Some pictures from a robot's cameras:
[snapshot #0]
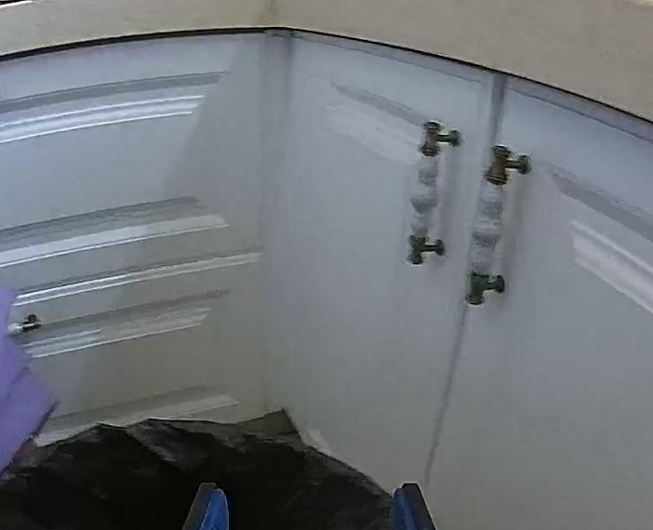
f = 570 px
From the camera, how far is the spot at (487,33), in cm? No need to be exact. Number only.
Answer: 35
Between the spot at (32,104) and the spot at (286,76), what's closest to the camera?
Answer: spot at (32,104)
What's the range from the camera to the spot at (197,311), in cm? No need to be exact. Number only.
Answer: 84
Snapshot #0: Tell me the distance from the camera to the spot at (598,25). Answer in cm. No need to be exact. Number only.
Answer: 26
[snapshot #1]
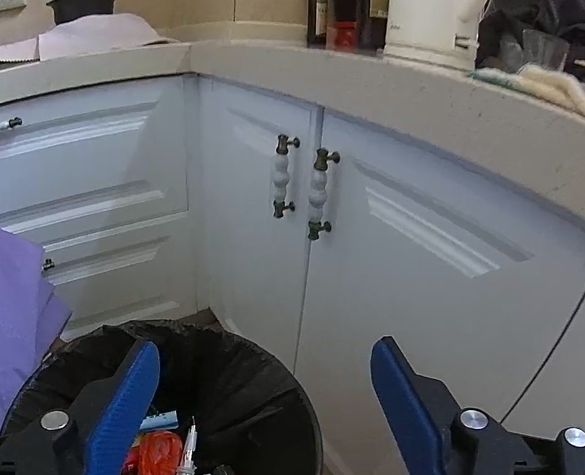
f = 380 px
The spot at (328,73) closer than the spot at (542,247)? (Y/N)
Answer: N
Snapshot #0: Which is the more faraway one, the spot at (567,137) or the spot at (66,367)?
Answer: spot at (66,367)
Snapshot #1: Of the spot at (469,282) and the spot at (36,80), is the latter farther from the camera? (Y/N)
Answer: Y
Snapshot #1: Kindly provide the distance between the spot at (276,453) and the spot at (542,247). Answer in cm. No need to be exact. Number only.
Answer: 27
